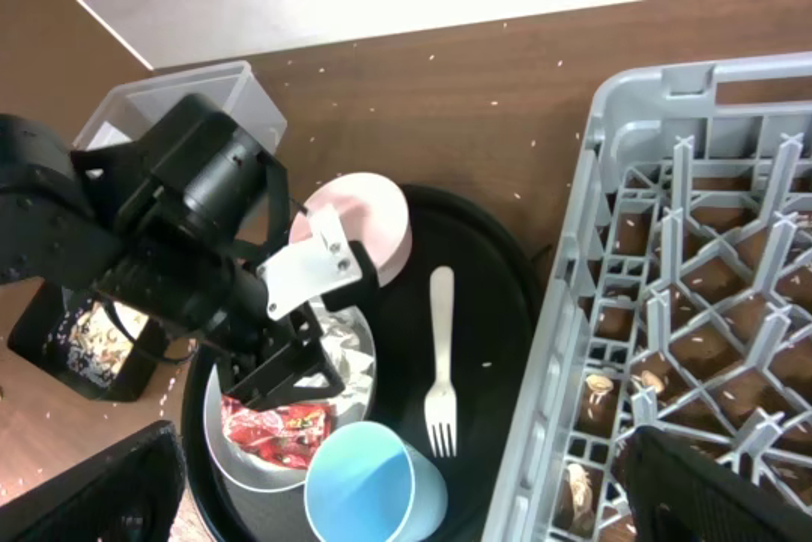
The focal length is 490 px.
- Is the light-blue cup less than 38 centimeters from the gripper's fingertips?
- Yes
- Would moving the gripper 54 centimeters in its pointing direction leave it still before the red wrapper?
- No
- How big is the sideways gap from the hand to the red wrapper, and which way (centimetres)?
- Left by 10.2 centimeters
